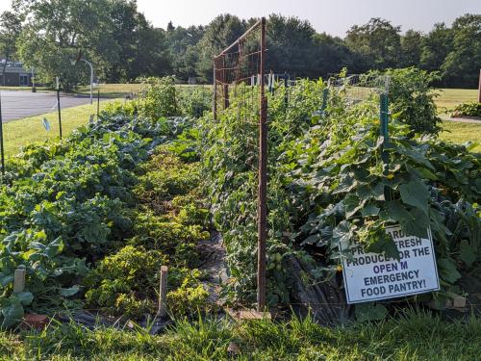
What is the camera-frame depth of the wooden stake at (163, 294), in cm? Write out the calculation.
Edge pixels: (164, 265), (161, 317)
True size parallel to the image plane ~ 32.1 cm
Size in pixels = sqrt((164 - 161)**2 + (317 - 265)**2) = 52 px
Focal length ~ 530 px
Depth = focal length * true size / size in pixels = 530 * 32.1 / 52 = 327.2 cm
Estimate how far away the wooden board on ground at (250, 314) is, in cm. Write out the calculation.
Edge pixels: (225, 312), (271, 315)
True size parallel to the image plane ~ 27.8 cm
Size in pixels = sqrt((271 - 225)**2 + (315 - 312)**2) = 46 px
Depth = focal length * true size / size in pixels = 530 * 27.8 / 46 = 320.3 cm
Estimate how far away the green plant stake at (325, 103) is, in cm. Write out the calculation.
Edge pixels: (326, 87), (323, 114)
True size parallel to the image plane ~ 32.7 cm
Size in pixels = sqrt((326 - 323)**2 + (114 - 87)**2) = 27 px
Depth = focal length * true size / size in pixels = 530 * 32.7 / 27 = 641.9 cm
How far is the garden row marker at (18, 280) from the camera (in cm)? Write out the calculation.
Edge pixels: (19, 268), (18, 293)
True size parallel to the image plane ~ 15.0 cm
Size in pixels = sqrt((19 - 18)**2 + (293 - 268)**2) = 25 px
Depth = focal length * true size / size in pixels = 530 * 15.0 / 25 = 318.0 cm
